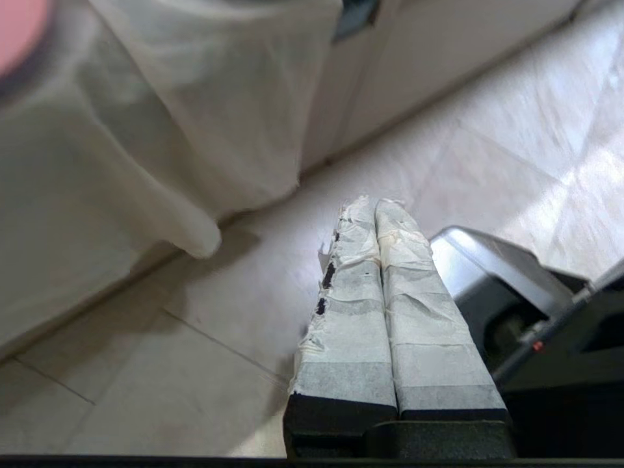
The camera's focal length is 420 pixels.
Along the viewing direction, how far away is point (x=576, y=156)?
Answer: 103.4 centimeters
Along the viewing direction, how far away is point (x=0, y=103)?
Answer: 34.1 centimeters
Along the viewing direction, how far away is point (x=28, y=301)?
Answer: 48.5 centimeters
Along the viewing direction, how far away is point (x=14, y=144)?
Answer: 35.1 centimeters
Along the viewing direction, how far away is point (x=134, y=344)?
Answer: 75.9 centimeters
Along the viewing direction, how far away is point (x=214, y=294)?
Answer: 80.4 centimeters
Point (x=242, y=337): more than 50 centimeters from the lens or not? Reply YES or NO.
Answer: YES
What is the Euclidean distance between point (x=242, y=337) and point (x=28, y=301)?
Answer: 37.5 centimeters
